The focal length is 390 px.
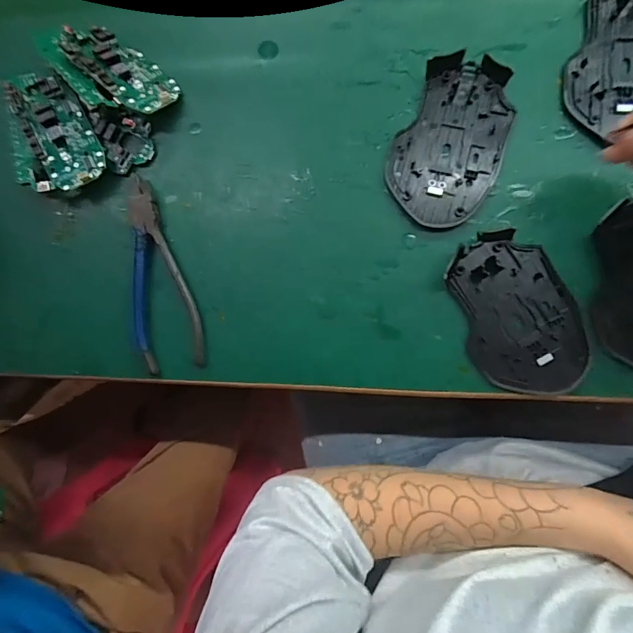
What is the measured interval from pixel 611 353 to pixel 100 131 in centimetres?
40.1

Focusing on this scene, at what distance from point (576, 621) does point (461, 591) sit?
0.05m

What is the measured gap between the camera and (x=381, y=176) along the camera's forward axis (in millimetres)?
285

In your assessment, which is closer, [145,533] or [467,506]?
[467,506]

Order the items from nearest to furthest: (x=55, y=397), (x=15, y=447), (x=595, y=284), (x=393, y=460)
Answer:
(x=595, y=284) < (x=393, y=460) < (x=55, y=397) < (x=15, y=447)

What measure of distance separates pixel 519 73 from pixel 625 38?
0.237ft

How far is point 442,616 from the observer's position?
0.651 feet

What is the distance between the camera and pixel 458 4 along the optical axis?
0.911 feet

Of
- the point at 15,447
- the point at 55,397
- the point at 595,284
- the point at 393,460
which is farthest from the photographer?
the point at 15,447

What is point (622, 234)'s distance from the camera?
26.0 cm

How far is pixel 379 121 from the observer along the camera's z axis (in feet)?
0.94

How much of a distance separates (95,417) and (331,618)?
0.82 m

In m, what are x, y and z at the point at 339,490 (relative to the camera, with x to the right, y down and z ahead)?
(0.017, 0.129, 0.290)

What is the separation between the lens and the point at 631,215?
0.26m

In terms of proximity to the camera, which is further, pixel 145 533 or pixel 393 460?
pixel 145 533

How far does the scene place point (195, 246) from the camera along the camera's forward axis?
0.983 feet

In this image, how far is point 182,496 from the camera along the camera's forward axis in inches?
22.12

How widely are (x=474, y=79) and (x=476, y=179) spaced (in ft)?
0.23

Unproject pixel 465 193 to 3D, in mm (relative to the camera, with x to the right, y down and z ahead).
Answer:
(105, -86, 276)

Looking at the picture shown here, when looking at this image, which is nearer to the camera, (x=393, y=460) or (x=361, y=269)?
(x=361, y=269)

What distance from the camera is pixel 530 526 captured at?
10.52 inches

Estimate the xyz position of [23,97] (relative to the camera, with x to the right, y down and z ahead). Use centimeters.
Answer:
(-22.1, -16.5, 29.6)

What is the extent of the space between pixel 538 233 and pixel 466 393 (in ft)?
0.40
